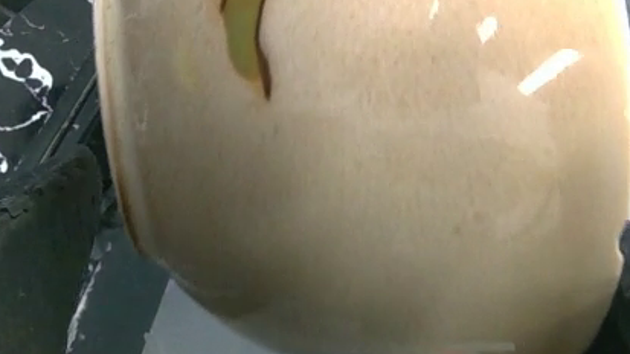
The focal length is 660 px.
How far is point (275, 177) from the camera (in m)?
0.080
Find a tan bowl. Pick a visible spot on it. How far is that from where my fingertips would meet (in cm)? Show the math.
Where the fingertips would meet: pixel (281, 158), depth ≈ 14.9 cm
Tan bowl: pixel (363, 49), depth ≈ 7.5 cm
Forward = object depth - fingertip depth = 7.5 - 14.9 = -7.4 cm
Right of the fingertips ≈ 1.1 cm
Down from the fingertips ≈ -2.1 cm
Total distance = sqrt(forward^2 + right^2 + down^2) = sqrt((-7.4)^2 + 1.1^2 + (-2.1)^2) = 7.8 cm
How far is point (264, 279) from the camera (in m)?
0.085
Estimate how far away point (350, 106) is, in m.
0.076
